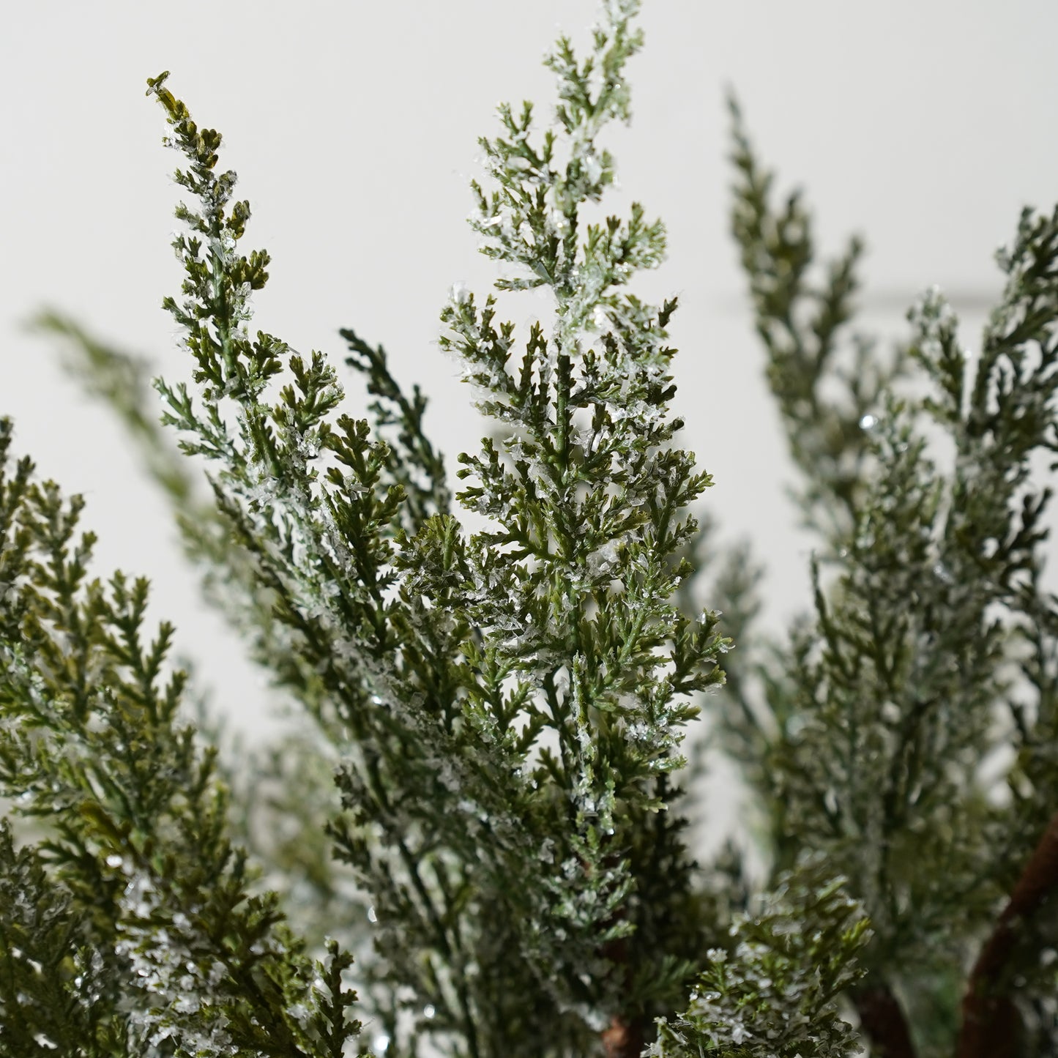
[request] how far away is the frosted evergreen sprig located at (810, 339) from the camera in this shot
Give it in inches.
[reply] 12.5 in
